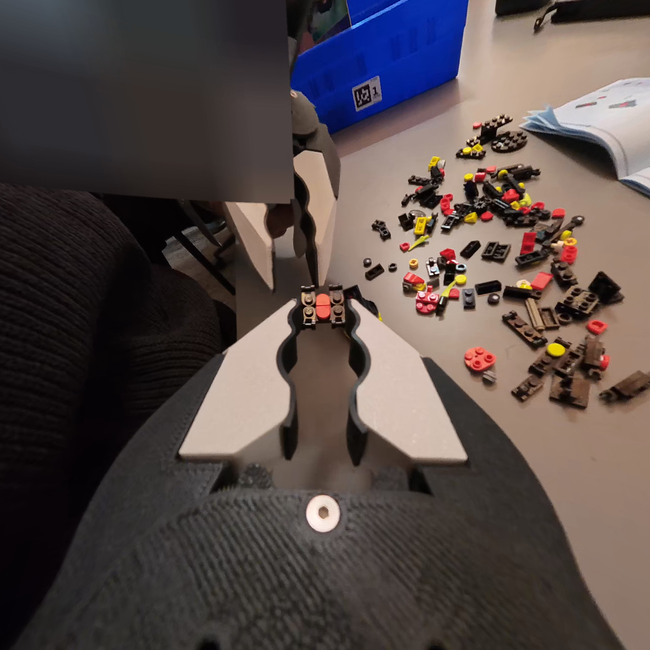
further back: the blue bin at (380,60) or the grey worktop at (433,337) - The blue bin.
camera range to the spot at (320,380) - 21.1 cm.
camera-nearest of the spot at (265,248) and the spot at (636,69) - The spot at (265,248).
distance from camera to the spot at (190,455) - 6.3 cm.
